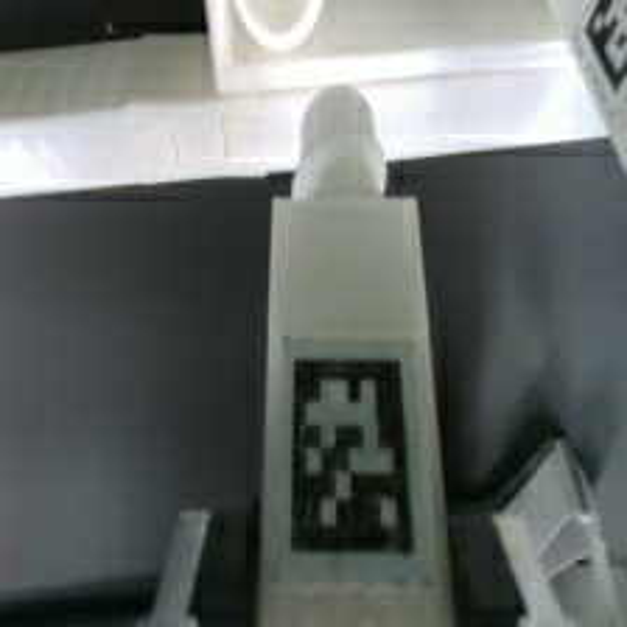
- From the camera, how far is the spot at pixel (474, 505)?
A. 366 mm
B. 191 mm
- A
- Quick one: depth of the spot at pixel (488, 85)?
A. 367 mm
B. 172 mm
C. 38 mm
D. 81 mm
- B
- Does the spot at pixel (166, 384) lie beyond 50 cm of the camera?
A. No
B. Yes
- A
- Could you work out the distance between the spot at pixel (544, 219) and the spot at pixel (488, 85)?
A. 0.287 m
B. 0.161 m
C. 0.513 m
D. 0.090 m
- D
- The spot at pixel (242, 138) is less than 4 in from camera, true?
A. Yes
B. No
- B
